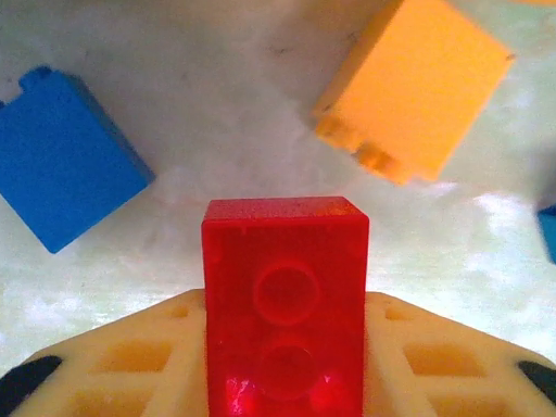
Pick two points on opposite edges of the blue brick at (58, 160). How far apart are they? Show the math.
Physical span ~ 3.8 cm
Edge pixels: (12, 100), (102, 219)
Apparent span = sqrt((102 - 12)**2 + (219 - 100)**2) = 149 px
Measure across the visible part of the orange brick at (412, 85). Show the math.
Physical span ~ 4.6 cm
Edge pixels: (360, 162), (461, 14)
Apparent span = sqrt((461 - 360)**2 + (162 - 14)**2) = 179 px
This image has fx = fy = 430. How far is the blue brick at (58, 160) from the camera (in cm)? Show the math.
Depth = focal length * physical span / apparent span = 430 * 3.8 / 149 = 11.0 cm
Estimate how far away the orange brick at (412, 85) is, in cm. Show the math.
Depth = focal length * physical span / apparent span = 430 * 4.6 / 179 = 11.1 cm
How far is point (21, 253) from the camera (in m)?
0.127
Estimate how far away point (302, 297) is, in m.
0.073
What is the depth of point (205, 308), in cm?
8.1
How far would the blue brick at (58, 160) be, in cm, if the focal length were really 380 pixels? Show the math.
Depth = focal length * physical span / apparent span = 380 * 3.8 / 149 = 9.7 cm
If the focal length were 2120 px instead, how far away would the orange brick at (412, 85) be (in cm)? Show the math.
Depth = focal length * physical span / apparent span = 2120 * 4.6 / 179 = 54.5 cm
